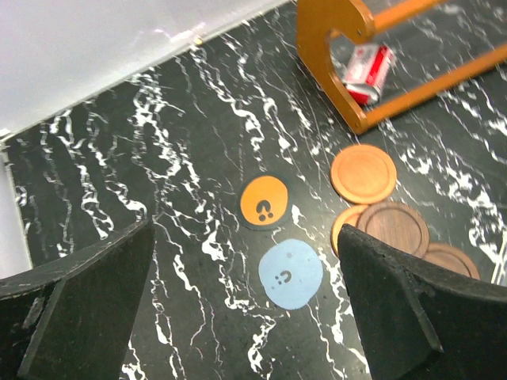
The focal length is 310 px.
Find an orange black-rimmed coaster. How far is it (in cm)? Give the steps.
Pixel: (264, 198)
Endpoints: (264, 173), (264, 229)
Size in the image = 229 - 173 = 56 px
Real size ≈ 8.2 cm
Depth = focal length · real size / size in the image = 310 · 8.2 / 56 = 45.4 cm
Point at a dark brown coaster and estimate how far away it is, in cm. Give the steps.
Pixel: (391, 222)
Endpoints: (367, 209), (428, 241)
Size in the image = √((428 - 367)² + (241 - 209)²) = 69 px
Real size ≈ 8.2 cm
Depth = focal length · real size / size in the image = 310 · 8.2 / 69 = 36.8 cm
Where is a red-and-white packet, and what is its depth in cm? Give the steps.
Pixel: (372, 59)
Endpoints: (348, 65), (384, 79)
Size in the image = √((384 - 348)² + (79 - 65)²) = 39 px
Real size ≈ 5.8 cm
Depth = focal length · real size / size in the image = 310 · 5.8 / 39 = 46.1 cm
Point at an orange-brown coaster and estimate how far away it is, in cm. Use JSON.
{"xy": [446, 256], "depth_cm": 38.5}
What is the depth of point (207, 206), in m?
0.454
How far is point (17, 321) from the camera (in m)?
0.063
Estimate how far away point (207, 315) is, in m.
0.406
